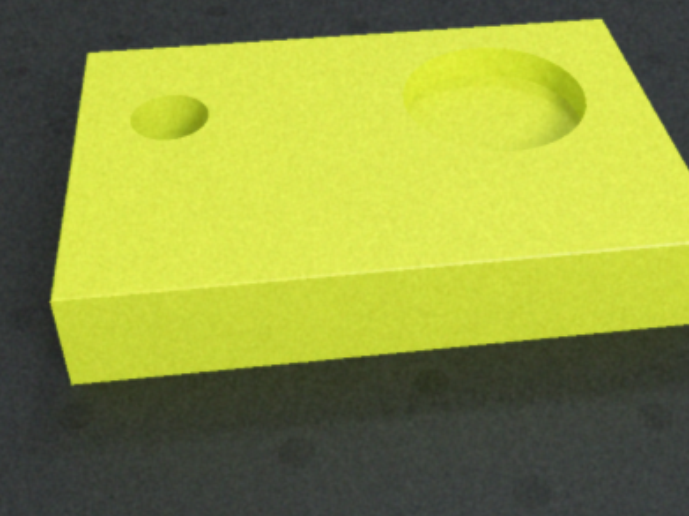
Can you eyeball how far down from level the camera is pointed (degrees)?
43
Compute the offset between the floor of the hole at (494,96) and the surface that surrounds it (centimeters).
1.0
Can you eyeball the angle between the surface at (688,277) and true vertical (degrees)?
0
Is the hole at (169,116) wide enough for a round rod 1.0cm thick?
Yep.
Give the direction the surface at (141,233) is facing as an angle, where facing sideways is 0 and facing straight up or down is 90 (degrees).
90
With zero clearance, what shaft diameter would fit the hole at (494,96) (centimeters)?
5.2
